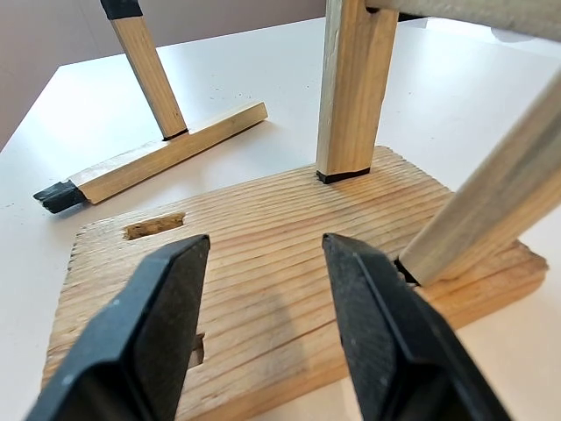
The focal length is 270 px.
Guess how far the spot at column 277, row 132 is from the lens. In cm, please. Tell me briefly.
About 29.8 cm.
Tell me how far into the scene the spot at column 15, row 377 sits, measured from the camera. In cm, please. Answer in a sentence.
I'd estimate 13.6 cm.
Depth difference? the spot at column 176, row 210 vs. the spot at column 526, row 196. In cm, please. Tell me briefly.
About 10.2 cm further away.
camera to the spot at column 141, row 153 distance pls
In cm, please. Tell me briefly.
25.0 cm or so.
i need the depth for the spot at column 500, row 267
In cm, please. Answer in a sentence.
I'd say 12.6 cm.
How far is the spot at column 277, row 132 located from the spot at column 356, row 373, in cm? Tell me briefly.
Roughly 26.8 cm.
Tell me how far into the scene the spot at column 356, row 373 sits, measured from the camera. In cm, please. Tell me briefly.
7.4 cm, roughly.
